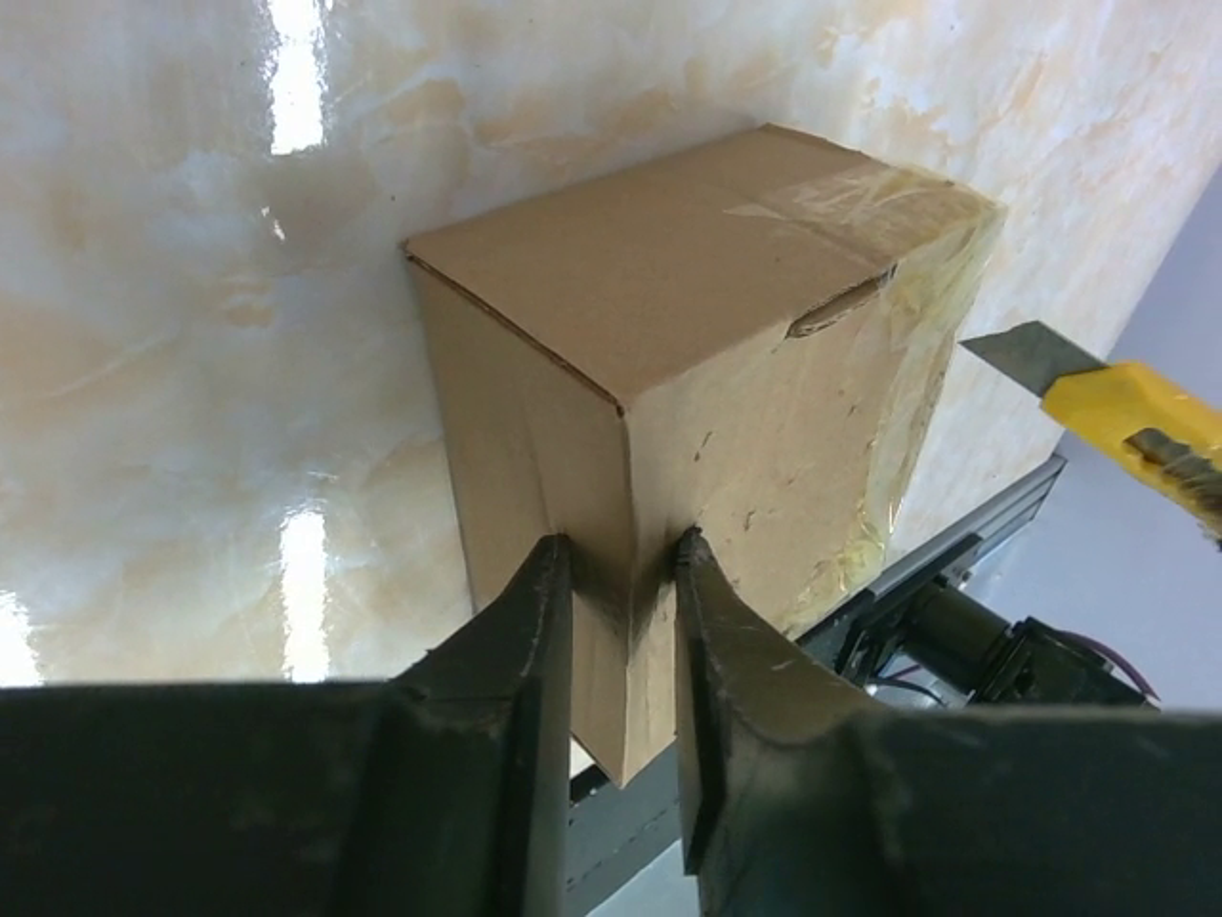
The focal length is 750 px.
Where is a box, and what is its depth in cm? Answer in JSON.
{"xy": [669, 363], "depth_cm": 10.5}
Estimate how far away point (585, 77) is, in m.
0.140
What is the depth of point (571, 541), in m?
0.131
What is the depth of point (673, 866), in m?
0.462
